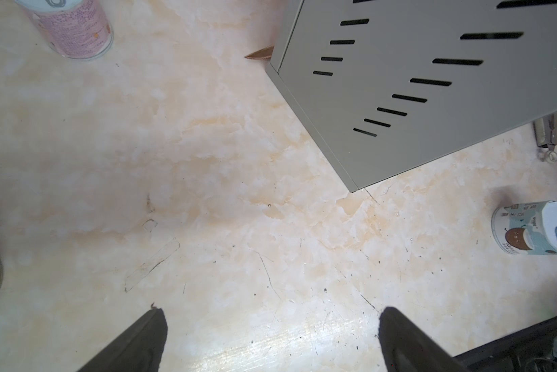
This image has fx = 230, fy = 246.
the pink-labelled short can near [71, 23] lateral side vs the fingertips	left
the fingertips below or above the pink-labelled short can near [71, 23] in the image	below
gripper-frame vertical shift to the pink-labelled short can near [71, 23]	13.0 centimeters up
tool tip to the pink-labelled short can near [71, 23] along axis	23.0 centimeters
